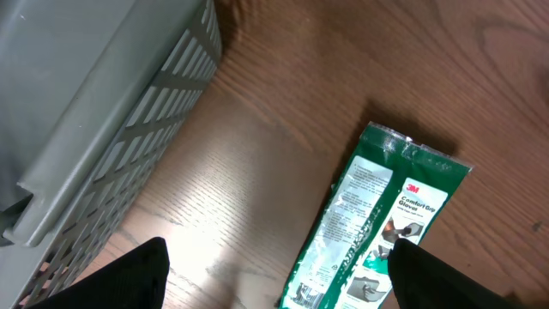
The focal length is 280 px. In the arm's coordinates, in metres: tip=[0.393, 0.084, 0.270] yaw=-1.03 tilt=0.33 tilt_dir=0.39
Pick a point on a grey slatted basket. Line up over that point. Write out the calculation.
Grey slatted basket: at (56, 247)
Going straight down, the gripper lands at: (266, 152)
Error right in the picture ≈ -0.137 m
Error up in the picture ≈ -0.037 m
Picture right, in the arm's axes = (cos(yaw), sin(yaw)) = (cos(-1.03), sin(-1.03)) = (0.515, -0.857)
Picture up, in the arm's axes = (-sin(yaw), cos(yaw)) = (0.857, 0.515)
Move = error right × picture right + error up × picture up = -0.137 × (0.515, -0.857) + (-0.037) × (0.857, 0.515) = (-0.102, 0.098) m
Target = tip + move = (0.393, 0.084) + (-0.102, 0.098) = (0.291, 0.182) m
Distance to move = √((-0.102)² + 0.098²) = 0.141 m
Lined up already (within 0.02 m)? 0.141 ≥ 0.02, so no
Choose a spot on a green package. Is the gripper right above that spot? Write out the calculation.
Green package: at (401, 178)
Going straight down, the gripper lands at: (266, 152)
Error right in the picture ≈ 0.165 m
Error up in the picture ≈ -0.028 m
Picture right, in the arm's axes = (cos(yaw), sin(yaw)) = (cos(-1.03), sin(-1.03)) = (0.515, -0.857)
Picture up, in the arm's axes = (-sin(yaw), cos(yaw)) = (0.857, 0.515)
Move = error right × picture right + error up × picture up = 0.165 × (0.515, -0.857) + (-0.028) × (0.857, 0.515) = (0.061, -0.156) m
Target = tip + move = (0.393, 0.084) + (0.061, -0.156) = (0.454, -0.072) m
Distance to move = √(0.061² + (-0.156)²) = 0.168 m
Lined up (within 0.02 m)? 0.168 ≥ 0.02, so no
